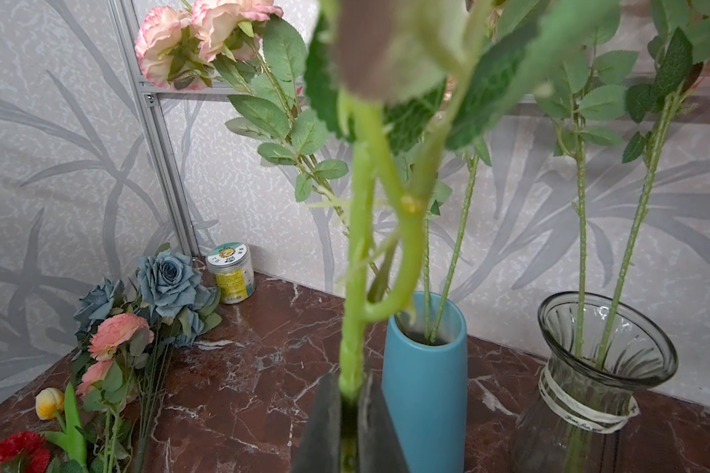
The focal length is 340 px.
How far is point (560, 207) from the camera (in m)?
0.471
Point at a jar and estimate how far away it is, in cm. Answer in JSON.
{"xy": [227, 263], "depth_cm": 65.3}
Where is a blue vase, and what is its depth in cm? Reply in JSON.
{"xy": [426, 372], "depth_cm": 30.1}
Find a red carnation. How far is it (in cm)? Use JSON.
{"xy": [19, 444], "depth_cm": 41.5}
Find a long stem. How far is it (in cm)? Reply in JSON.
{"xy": [675, 99], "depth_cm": 30.5}
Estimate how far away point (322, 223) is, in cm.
66.6
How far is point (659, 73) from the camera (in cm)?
28.3
